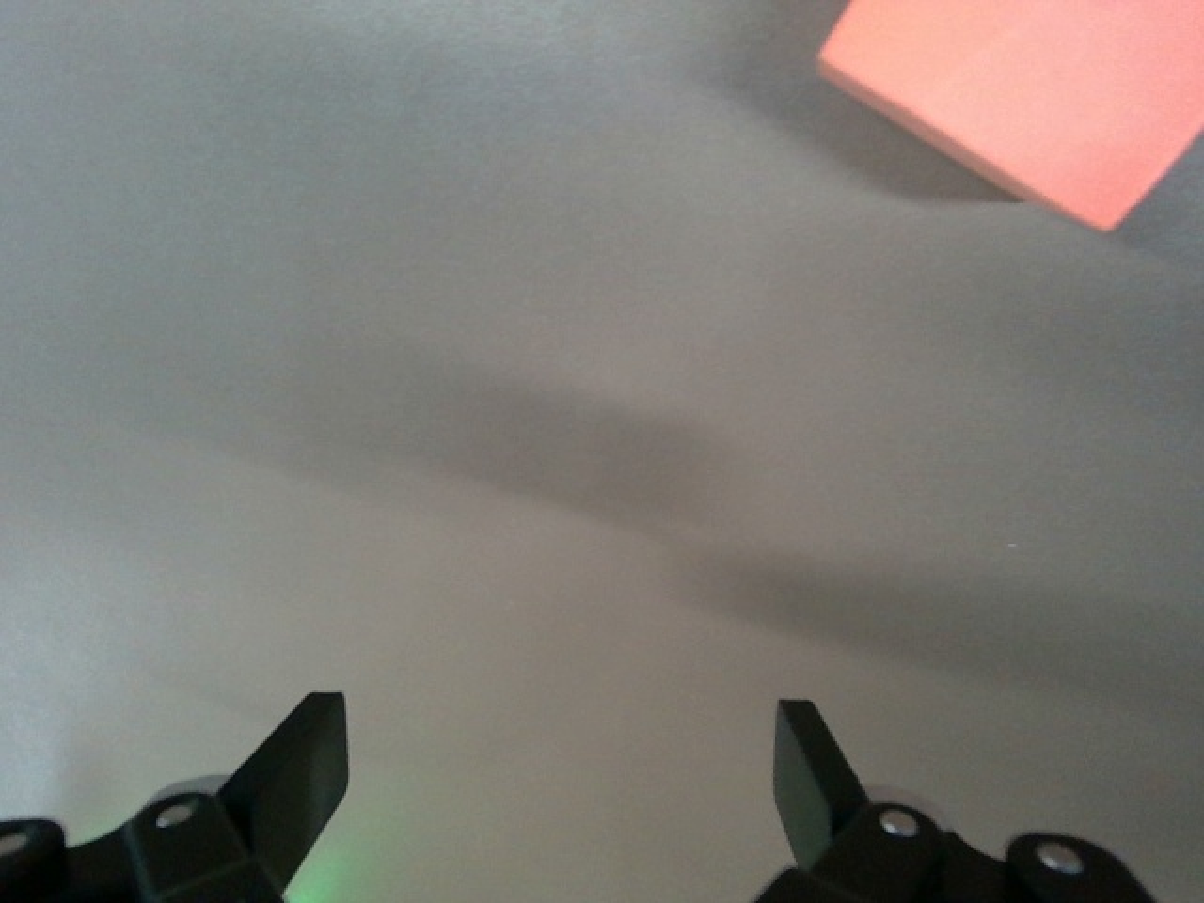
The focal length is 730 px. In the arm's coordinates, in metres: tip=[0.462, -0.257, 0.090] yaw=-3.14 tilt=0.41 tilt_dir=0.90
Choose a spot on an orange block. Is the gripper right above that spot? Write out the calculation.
Orange block: at (1067, 102)
Spot straight below the gripper: (651, 532)
Offset right in the picture ≈ 0.085 m
Offset up in the picture ≈ 0.128 m
Picture right, in the arm's axes = (cos(yaw), sin(yaw)) = (cos(-3.14), sin(-3.14)) = (-1.000, -0.002)
Picture up, in the arm's axes = (-sin(yaw), cos(yaw)) = (0.002, -1.000)
Move = offset right × picture right + offset up × picture up = 0.085 × (-1.000, -0.002) + 0.128 × (0.002, -1.000) = (-0.085, -0.128) m
Goal = tip + move = (0.462, -0.257) + (-0.085, -0.128) = (0.377, -0.385) m
Distance to move = √((-0.085)² + (-0.128)²) = 0.154 m
Lined up (within 0.02 m)? 0.154 ≥ 0.02, so no
